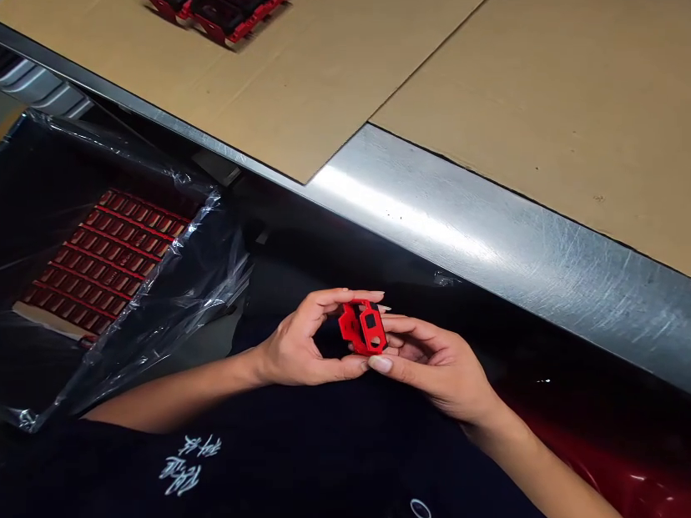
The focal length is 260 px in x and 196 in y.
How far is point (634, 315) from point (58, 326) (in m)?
0.98

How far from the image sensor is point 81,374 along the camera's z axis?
1.128ft

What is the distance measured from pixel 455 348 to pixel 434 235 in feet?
0.47

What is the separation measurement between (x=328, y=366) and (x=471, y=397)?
11.0 centimetres

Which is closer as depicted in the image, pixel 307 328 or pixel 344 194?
pixel 307 328

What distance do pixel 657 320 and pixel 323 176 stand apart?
1.288ft

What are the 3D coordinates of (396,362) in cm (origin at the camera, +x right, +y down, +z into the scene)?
(3.8, 10.6, 20.9)

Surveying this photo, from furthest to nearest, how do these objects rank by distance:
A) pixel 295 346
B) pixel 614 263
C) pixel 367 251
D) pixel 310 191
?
pixel 367 251 > pixel 614 263 > pixel 310 191 > pixel 295 346

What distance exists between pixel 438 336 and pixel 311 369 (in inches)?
4.44

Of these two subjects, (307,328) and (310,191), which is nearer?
(307,328)

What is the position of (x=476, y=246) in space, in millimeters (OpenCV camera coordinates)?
(131, -17, 289)

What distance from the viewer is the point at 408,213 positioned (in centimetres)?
28.4

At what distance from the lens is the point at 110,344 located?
0.35 meters

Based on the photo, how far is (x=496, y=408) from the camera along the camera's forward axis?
22.1cm

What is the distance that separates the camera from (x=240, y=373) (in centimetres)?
23.8

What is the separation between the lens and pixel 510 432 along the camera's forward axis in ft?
0.74

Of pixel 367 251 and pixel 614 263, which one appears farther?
pixel 367 251

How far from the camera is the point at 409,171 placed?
0.28m

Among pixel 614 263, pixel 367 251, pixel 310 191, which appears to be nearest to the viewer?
pixel 310 191

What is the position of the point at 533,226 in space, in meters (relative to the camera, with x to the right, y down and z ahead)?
(0.189, -0.044, 0.296)

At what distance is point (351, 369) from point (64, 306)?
0.72 m

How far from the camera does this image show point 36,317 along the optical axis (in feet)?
1.69

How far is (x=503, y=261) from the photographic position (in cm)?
29.2
